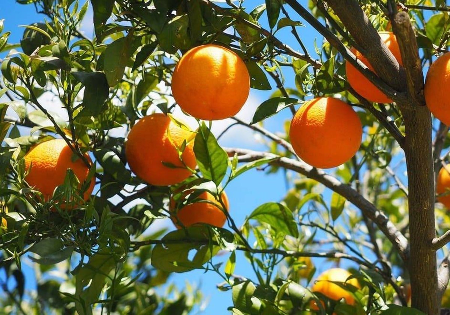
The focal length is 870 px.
the green leaf at column 183, row 248 camera depth: 91.5 cm.
the green leaf at column 183, row 248 width, estimated: 4.3 cm.
Distance (the tree branch at column 337, row 188, the green leaf at column 183, row 248): 20.0 cm.
the shaded leaf at column 210, row 155 measured width: 3.0 cm.
width (the orange at column 210, row 83): 6.9 cm.
the tree branch at column 337, row 188 distance to camera: 99.8 cm.
